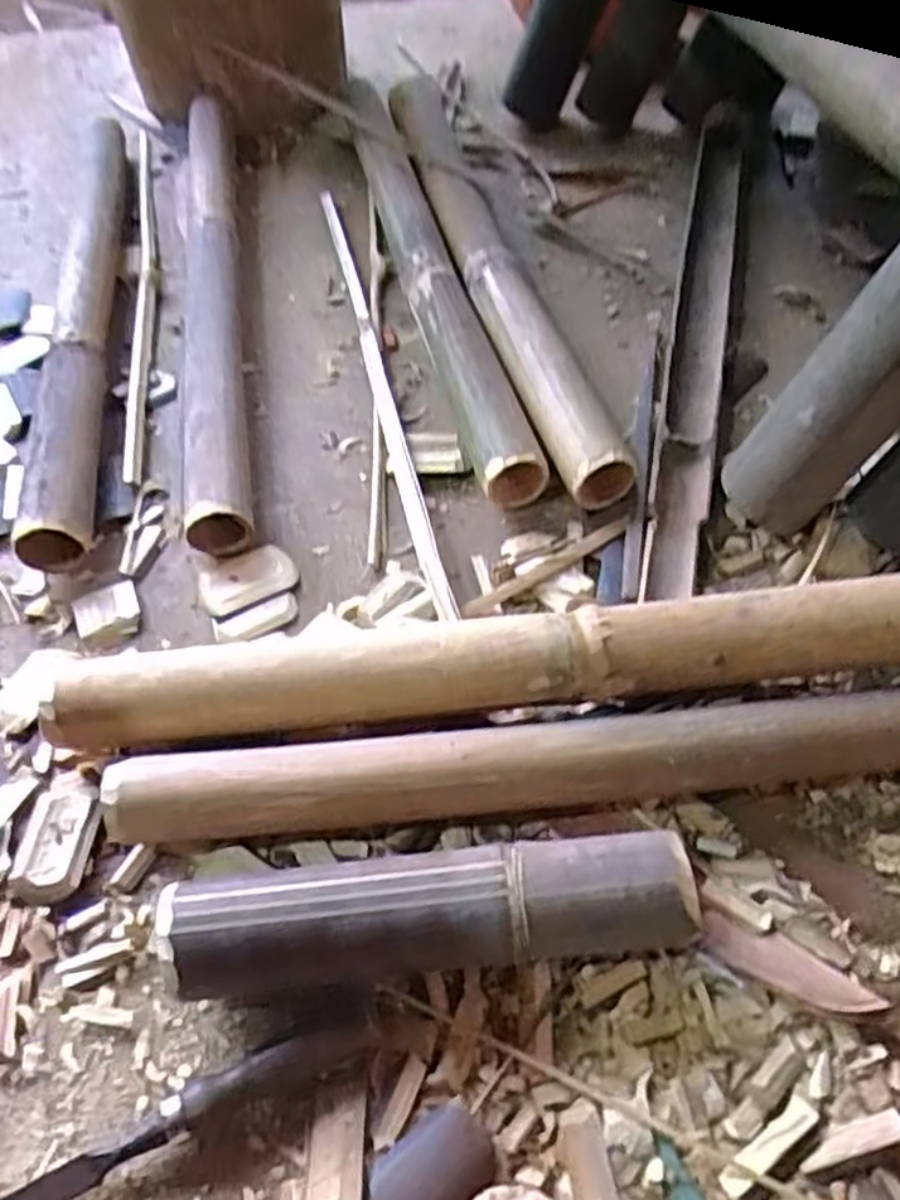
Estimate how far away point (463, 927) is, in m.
0.422
